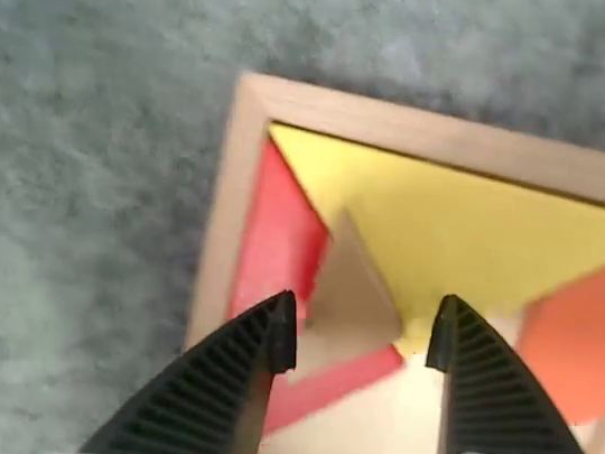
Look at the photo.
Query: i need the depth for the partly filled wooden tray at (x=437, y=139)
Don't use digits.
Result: twelve centimetres
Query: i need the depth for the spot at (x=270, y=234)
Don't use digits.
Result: thirteen centimetres
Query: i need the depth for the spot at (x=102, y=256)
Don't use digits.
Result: fifteen centimetres
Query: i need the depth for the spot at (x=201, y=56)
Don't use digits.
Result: fourteen centimetres
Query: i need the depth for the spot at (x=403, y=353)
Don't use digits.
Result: thirteen centimetres
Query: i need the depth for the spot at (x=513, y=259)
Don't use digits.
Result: twelve centimetres
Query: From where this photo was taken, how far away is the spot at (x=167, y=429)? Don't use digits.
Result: eight centimetres
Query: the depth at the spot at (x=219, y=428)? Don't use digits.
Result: nine centimetres
